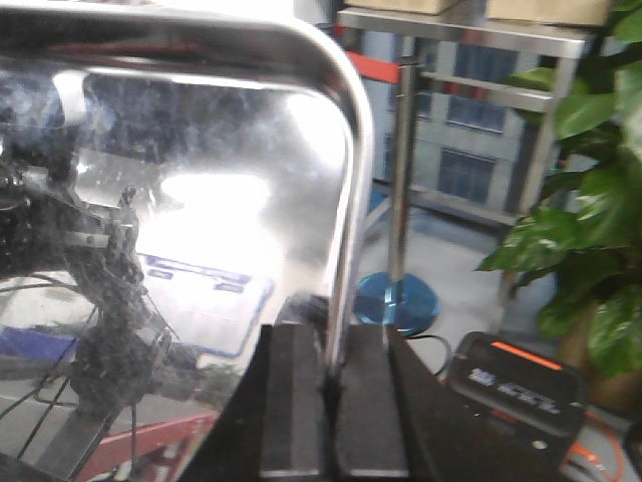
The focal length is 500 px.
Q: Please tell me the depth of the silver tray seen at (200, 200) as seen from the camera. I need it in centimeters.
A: About 18.0 centimetres
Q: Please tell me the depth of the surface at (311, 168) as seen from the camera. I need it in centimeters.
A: About 16.4 centimetres
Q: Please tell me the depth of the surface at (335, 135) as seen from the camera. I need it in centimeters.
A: About 16.4 centimetres
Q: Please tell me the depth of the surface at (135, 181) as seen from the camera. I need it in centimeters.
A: About 18.4 centimetres
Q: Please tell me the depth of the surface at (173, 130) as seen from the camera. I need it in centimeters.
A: About 18.6 centimetres
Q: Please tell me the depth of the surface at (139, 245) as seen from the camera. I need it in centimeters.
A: About 17.2 centimetres
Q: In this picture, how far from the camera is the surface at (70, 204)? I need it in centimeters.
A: About 17.6 centimetres
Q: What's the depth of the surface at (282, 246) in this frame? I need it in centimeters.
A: About 16.4 centimetres
